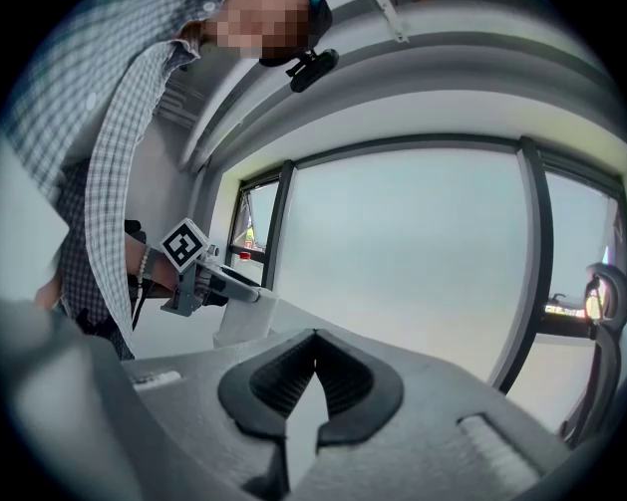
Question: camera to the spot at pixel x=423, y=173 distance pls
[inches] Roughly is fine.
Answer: 26 inches.

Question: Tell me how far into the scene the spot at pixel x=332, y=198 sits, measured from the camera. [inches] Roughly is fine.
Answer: 40 inches.

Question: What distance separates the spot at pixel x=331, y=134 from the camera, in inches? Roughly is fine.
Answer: 31 inches.

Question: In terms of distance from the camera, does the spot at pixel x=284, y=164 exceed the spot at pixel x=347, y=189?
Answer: Yes.

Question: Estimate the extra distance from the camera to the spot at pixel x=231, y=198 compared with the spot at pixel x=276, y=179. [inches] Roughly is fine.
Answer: 13 inches.

